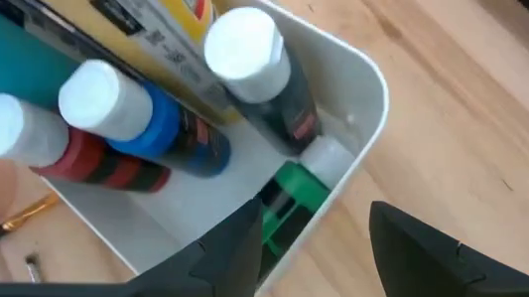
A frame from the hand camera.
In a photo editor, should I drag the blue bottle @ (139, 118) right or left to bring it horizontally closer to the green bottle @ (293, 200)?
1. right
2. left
1.
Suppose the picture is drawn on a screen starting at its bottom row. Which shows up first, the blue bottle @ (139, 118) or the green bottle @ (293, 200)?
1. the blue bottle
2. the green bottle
2.
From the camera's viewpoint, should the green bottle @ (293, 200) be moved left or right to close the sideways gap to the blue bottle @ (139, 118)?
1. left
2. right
1.
